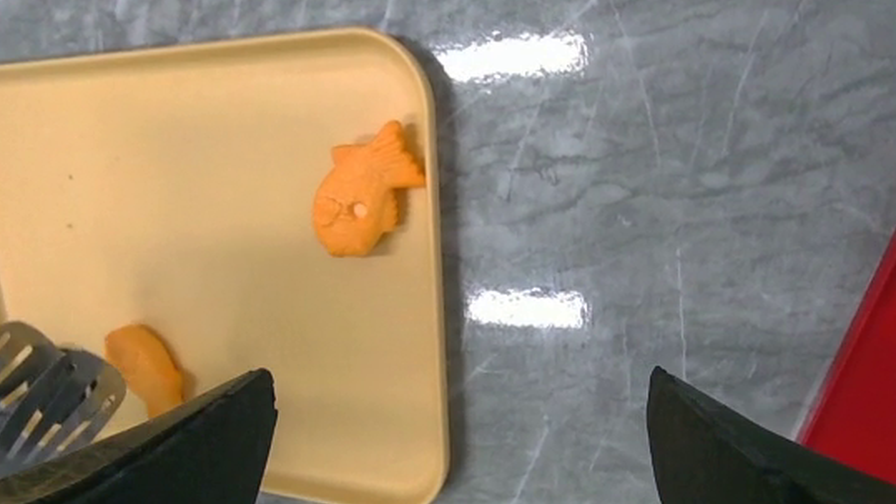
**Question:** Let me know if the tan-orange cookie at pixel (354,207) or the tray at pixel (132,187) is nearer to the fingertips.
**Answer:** the tan-orange cookie

